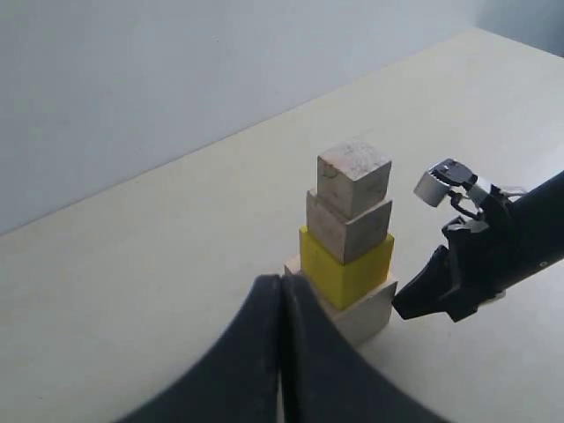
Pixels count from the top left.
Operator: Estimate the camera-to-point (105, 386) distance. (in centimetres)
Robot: 43.9 cm
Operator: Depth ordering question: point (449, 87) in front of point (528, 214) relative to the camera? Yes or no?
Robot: no
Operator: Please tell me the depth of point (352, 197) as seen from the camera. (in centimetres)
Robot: 31.2 cm
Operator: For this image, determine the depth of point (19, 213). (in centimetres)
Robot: 60.1 cm
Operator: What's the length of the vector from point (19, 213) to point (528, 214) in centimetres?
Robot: 60.7 cm
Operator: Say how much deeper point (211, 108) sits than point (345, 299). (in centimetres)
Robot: 30.2 cm
